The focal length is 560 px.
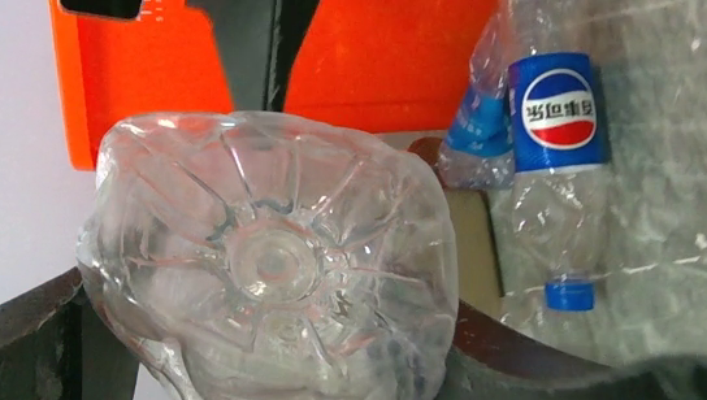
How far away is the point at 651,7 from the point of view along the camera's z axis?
0.37 meters

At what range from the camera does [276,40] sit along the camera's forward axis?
0.590 ft

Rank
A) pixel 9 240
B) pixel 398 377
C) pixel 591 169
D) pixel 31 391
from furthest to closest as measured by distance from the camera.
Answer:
pixel 9 240, pixel 591 169, pixel 398 377, pixel 31 391

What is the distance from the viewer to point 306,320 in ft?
0.29

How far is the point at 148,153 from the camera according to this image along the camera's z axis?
0.09m

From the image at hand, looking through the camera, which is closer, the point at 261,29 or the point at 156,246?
the point at 156,246

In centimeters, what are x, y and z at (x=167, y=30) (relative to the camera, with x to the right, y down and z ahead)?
(-14.6, -13.2, 41.7)

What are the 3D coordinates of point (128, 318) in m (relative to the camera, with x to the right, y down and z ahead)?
(-0.036, 0.019, 0.087)

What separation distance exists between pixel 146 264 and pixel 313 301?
2.7 centimetres

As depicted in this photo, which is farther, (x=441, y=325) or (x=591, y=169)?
(x=591, y=169)

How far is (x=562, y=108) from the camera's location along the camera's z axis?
0.38m

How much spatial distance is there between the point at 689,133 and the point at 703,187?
0.03 meters

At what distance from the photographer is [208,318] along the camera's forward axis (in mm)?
87

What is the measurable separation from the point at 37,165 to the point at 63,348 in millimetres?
697

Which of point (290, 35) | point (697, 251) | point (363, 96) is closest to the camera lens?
point (290, 35)

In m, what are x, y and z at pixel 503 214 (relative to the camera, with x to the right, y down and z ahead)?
(0.133, 0.013, 0.532)

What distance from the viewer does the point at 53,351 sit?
0.08 m

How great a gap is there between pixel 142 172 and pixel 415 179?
1.78 inches

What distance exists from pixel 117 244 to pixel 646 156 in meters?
0.37

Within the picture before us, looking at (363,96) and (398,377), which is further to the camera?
(363,96)

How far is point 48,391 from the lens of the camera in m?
0.07

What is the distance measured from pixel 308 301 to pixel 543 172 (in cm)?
32.6

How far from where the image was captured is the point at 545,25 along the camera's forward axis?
0.42 meters
